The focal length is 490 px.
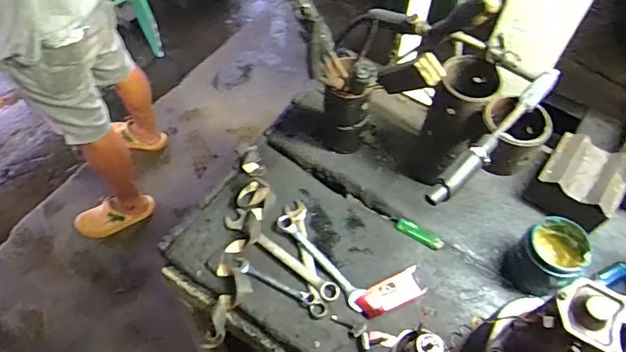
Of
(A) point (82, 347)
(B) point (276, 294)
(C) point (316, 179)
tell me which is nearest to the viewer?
(B) point (276, 294)

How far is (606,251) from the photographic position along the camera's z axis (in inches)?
33.41

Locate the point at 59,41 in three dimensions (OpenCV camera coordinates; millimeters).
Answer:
(-583, -309, 1133)

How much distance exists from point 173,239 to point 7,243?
4.408 ft

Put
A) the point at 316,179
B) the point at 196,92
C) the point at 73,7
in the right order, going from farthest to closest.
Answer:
the point at 196,92 → the point at 73,7 → the point at 316,179

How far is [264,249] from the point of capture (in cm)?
82.1

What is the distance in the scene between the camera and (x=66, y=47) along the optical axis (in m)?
1.170

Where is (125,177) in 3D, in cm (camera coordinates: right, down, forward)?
(-63.6, 0.4, 167.2)

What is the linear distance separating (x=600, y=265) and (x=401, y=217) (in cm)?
34.6

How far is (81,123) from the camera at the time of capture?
55.28 inches

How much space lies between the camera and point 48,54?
114.7 cm

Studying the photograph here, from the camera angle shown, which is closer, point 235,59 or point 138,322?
point 138,322

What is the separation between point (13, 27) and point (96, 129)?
0.400 m

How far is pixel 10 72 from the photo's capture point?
1182 mm

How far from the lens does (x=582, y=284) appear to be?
516 mm

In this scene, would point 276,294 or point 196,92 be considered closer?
point 276,294

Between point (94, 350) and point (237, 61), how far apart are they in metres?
1.426

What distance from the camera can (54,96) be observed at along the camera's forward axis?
4.171 ft

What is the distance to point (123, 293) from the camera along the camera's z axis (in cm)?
173.8

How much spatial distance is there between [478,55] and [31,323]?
1.622 m

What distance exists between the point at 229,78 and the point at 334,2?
0.884 meters

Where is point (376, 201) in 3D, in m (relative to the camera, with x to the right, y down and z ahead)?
(0.115, 0.047, 0.890)

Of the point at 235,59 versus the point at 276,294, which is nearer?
the point at 276,294
